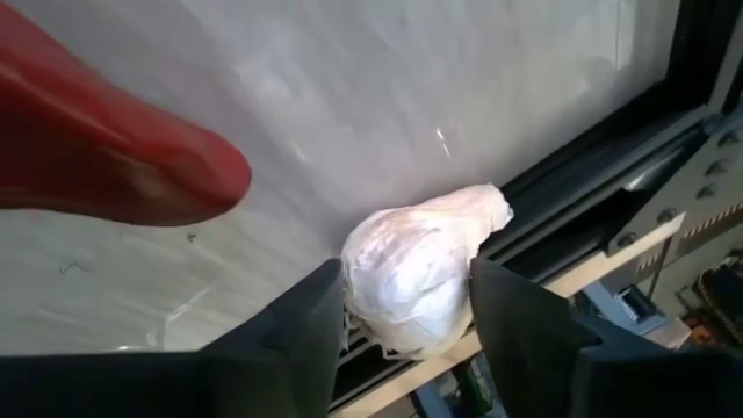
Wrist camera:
- gripper-frame up/down to the red chili at [105, 146]: Up 4.5 centimeters.
- range to the garlic bulb at [419, 269] from gripper tips: 1.0 centimeters.
- the red chili at [105, 146] side relative to gripper (left/right): Left.
